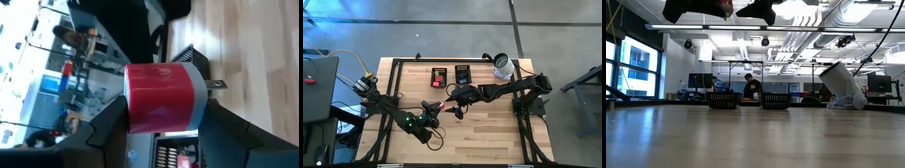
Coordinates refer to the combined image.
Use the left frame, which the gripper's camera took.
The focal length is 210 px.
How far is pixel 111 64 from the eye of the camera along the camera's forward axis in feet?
12.656

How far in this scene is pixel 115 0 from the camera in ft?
0.498

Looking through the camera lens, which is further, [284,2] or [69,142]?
[284,2]

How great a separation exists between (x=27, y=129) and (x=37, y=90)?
2.155 feet

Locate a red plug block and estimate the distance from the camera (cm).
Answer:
(162, 97), 8.4 cm

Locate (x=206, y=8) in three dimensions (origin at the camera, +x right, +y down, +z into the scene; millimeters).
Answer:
(139, -186, 500)

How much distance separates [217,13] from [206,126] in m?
0.421

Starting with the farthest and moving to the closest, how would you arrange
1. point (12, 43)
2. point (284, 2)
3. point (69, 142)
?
1. point (12, 43)
2. point (284, 2)
3. point (69, 142)

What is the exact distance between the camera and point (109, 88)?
406.0 cm

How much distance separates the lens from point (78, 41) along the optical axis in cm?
348.7

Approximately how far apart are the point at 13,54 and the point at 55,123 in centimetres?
136.5

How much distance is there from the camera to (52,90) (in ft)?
11.825

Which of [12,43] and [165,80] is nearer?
[165,80]

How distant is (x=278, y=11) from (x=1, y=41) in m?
3.952

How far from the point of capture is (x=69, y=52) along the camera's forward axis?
3.701 metres

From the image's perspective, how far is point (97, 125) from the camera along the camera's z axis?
0.075 metres

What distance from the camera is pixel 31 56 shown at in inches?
135.72

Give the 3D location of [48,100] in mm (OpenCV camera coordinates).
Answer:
(-1782, 291, 3581)
